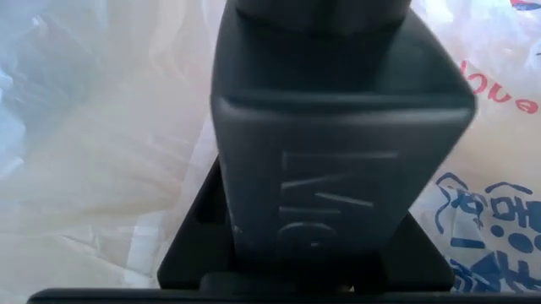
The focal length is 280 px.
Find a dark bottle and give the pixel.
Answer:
[339, 169]

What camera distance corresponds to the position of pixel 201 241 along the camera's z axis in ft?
0.237

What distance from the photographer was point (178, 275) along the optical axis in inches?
2.58

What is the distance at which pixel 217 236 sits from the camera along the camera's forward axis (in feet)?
0.240
